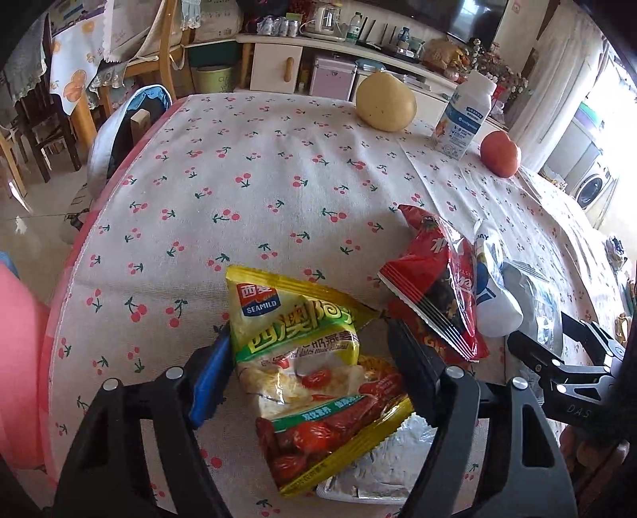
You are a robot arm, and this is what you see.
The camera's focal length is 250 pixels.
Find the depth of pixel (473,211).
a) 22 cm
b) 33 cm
a
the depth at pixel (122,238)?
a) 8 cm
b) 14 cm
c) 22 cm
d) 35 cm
b
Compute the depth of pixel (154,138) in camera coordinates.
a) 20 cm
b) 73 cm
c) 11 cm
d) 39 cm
a
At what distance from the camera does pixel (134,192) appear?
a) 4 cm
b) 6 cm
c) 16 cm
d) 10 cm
c
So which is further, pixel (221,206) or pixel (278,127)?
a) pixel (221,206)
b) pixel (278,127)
b
